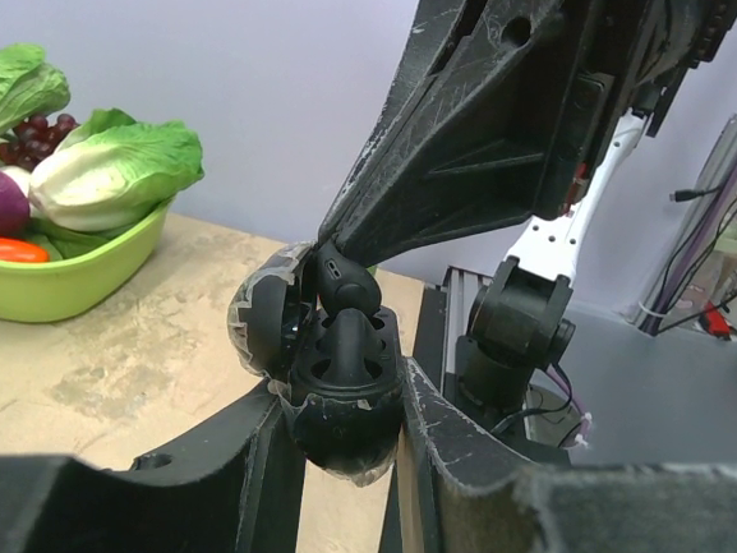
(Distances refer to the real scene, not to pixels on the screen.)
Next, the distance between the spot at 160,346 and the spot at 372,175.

41.8 centimeters

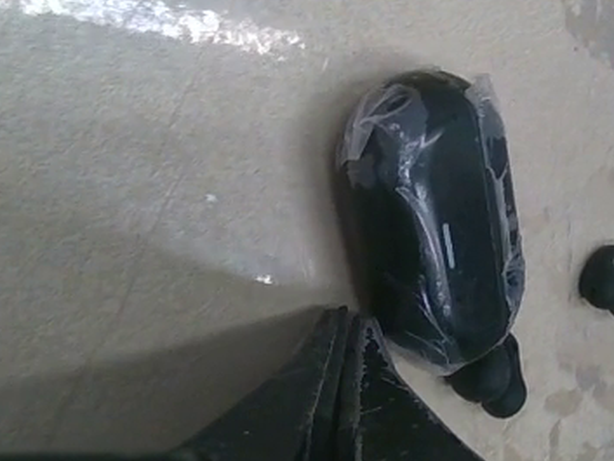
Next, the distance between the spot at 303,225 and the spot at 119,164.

4.0 centimeters

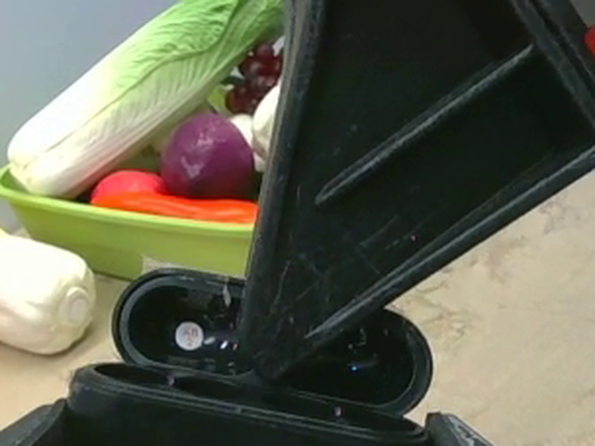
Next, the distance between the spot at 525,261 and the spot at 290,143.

47.0 centimeters

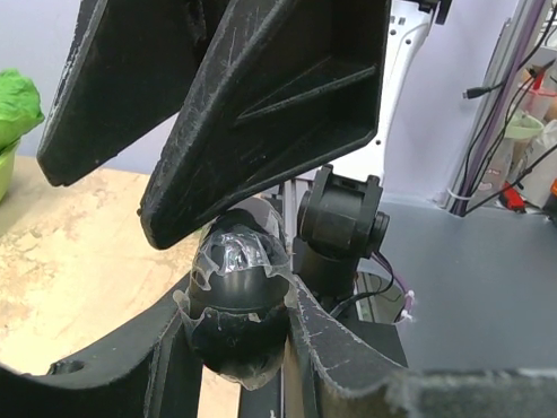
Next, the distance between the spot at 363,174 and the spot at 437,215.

35.9 centimeters

